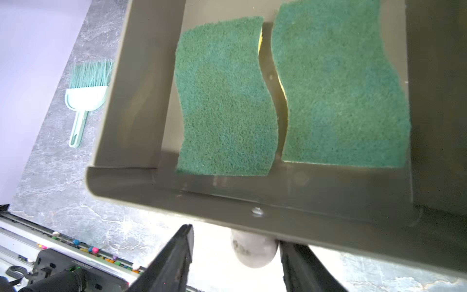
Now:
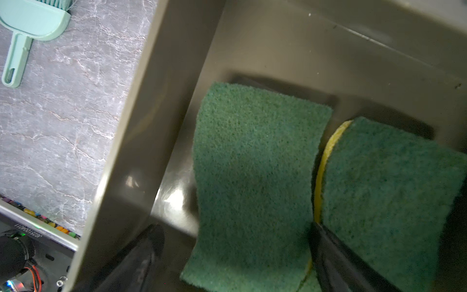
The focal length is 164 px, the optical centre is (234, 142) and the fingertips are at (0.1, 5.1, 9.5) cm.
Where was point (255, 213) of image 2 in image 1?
[220, 99]
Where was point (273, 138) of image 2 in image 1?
[224, 45]
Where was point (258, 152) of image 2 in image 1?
[215, 57]
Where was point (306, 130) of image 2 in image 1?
[245, 32]
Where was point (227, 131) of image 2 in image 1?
[194, 53]
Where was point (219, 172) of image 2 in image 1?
[191, 79]
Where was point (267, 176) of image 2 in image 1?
[224, 70]
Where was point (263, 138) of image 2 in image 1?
[217, 48]
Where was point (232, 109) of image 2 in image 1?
[195, 40]
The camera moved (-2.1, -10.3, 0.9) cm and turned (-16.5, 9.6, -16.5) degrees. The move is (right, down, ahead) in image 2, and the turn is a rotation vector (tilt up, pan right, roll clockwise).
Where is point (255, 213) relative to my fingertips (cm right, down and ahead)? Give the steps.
Match in image 1: (220, 99)
Lens distortion: small
Without the rotation = (220, 99) rotated by (16.5, -9.6, 16.5) degrees = (211, 34)
Shift in y = 34 - 213 = -179 px
Pixels from centre = 34 - 142 = -108 px
Depth = (focal length * move down - pixels from centre * move ahead) / shift = (164 * (-10.3) - (-108) * 0.9) / (-179) = (-1689.2 - (-97.2)) / (-179) = -1592 / (-179) = 8.9 cm
Right of the camera ~ 1.1 cm
Down from the camera ~ 3.6 cm
From the fingertips = (right, down, depth) - fingertips = (1.1, 3.6, 8.9) - (0.1, 5.1, 9.5) = (1.0, -1.5, -0.6) cm
Is that point where the fingertips would close? maybe
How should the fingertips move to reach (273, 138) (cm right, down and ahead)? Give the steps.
Match in image 1: (224, 45)
Lens distortion: small
Without the rotation = (224, 45) rotated by (16.5, -9.6, 16.5) degrees = (234, -39)
Shift in y = -39 - 138 = -177 px
Pixels from centre = -39 - 142 = -181 px
Depth = (focal length * move down - pixels from centre * move ahead) / shift = (164 * (-10.3) - (-181) * 0.9) / (-177) = (-1689.2 - (-162.9)) / (-177) = -1526.3 / (-177) = 8.6 cm
Right of the camera = (x - centre x) * depth / focal length = (273 - 234) * 8.6 / 164 = 2.0 cm
Down from the camera = (y - centre y) * depth / focal length = (138 - 142) * 8.6 / 164 = -0.2 cm
From the fingertips = (right, down, depth) - fingertips = (2.0, -0.2, 8.6) - (0.1, 5.1, 9.5) = (1.9, -5.3, -0.9) cm
Is that point where the fingertips would close? no
